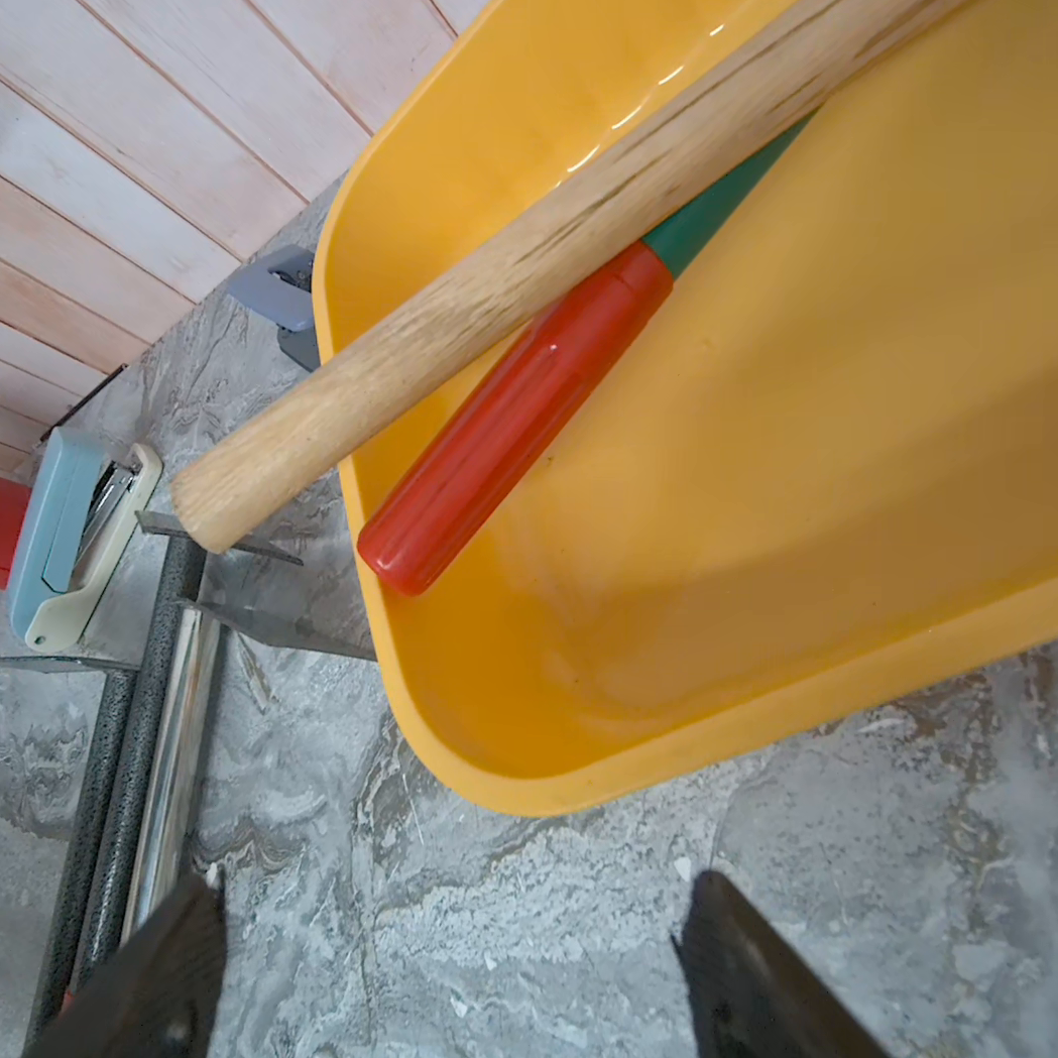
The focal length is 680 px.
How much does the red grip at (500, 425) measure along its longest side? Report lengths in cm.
11.1 cm

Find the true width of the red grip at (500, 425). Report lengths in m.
0.025 m

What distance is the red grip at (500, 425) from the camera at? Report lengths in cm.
18.7 cm

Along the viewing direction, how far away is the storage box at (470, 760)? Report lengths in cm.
17.0 cm

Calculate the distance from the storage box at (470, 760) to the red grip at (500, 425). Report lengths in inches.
3.3 in

